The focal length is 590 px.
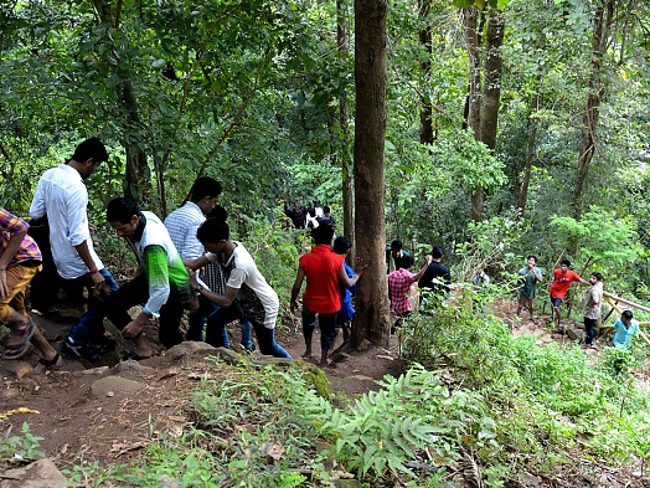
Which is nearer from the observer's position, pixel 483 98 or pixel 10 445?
pixel 10 445

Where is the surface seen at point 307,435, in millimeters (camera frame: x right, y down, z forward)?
(-112, 1202, 3708)

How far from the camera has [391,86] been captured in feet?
24.6

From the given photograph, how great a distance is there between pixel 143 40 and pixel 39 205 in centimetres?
241

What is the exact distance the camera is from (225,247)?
17.0 feet

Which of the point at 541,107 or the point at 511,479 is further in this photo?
the point at 541,107

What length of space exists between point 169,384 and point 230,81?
390 cm

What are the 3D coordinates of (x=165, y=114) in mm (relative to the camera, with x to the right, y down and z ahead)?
(-1598, -1295, 5952)

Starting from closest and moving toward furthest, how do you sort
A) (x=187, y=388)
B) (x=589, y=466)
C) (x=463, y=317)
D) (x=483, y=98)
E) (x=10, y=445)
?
1. (x=10, y=445)
2. (x=187, y=388)
3. (x=589, y=466)
4. (x=463, y=317)
5. (x=483, y=98)

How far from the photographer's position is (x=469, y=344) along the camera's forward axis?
5859mm

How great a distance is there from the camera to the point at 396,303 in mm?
8161

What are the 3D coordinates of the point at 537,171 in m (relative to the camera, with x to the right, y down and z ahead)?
(5.92, -2.00, 16.32)

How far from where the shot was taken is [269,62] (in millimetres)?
6821

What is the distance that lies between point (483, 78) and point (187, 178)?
361 inches

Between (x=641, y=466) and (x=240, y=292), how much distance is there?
3.84 metres

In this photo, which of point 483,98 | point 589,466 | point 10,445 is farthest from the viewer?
point 483,98

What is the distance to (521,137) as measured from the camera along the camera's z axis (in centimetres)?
1773

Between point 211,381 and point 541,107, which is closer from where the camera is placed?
point 211,381

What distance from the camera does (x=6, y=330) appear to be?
4847mm

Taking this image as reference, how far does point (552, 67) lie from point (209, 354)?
37.1 feet

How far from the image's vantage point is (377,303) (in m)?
6.72

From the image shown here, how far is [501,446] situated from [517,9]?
10.6 m

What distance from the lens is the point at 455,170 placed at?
1376 cm
